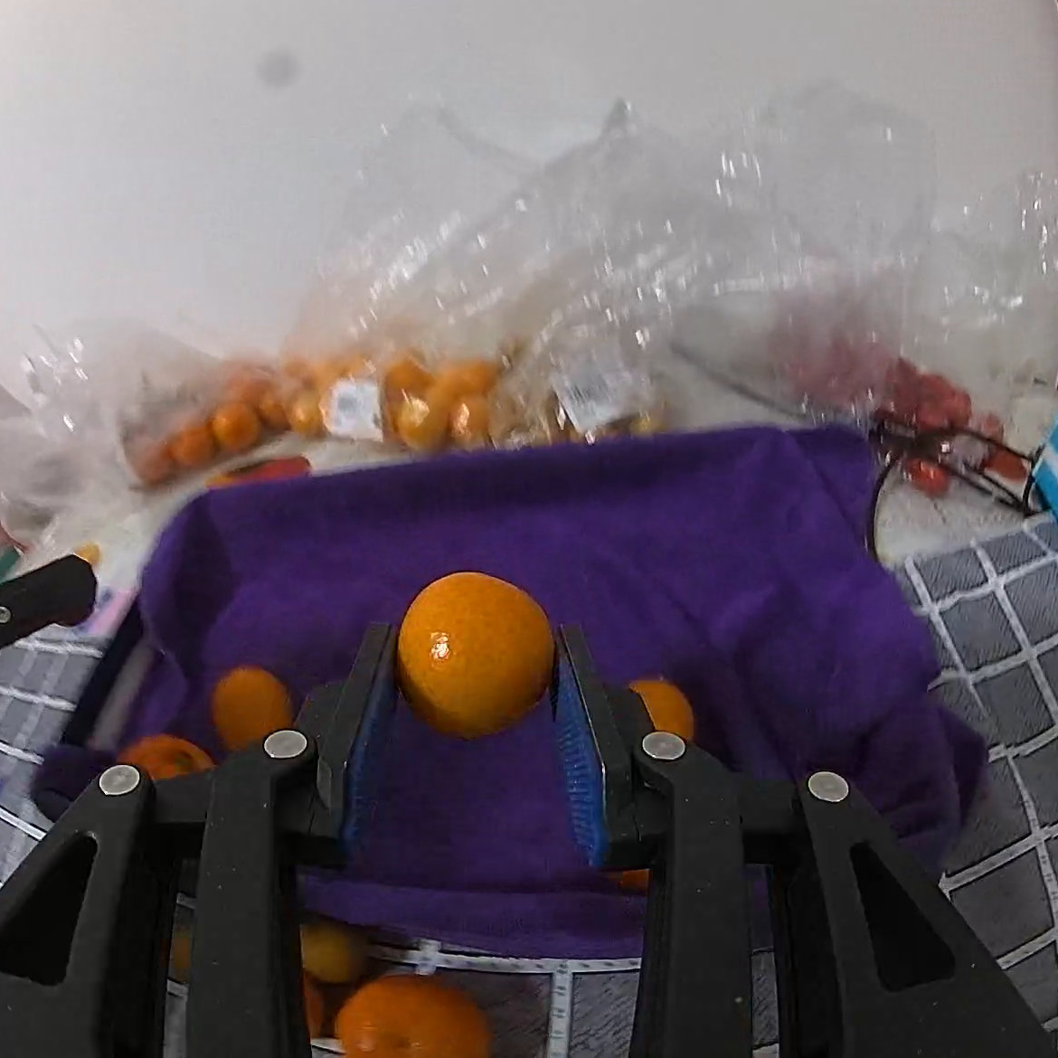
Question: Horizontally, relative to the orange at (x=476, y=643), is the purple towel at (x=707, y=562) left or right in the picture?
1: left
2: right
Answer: 2

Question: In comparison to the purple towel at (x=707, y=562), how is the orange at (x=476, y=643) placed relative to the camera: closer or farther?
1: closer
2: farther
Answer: 1

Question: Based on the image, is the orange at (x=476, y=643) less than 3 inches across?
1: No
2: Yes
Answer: 2

